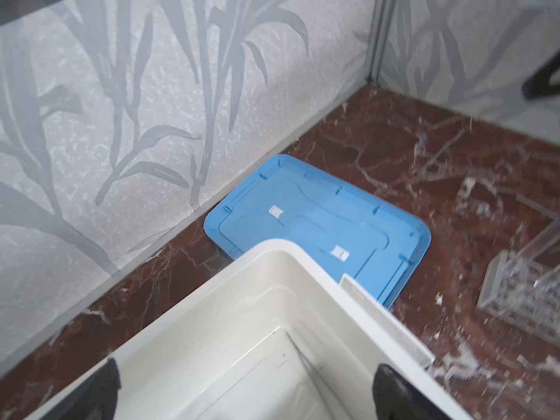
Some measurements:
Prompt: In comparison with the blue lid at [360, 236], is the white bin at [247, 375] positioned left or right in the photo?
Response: Left.

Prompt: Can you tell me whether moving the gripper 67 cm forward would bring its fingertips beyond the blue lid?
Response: Yes.

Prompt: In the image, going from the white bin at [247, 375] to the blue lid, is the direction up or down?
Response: Up.

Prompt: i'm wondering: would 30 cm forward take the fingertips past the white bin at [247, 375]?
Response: Yes.

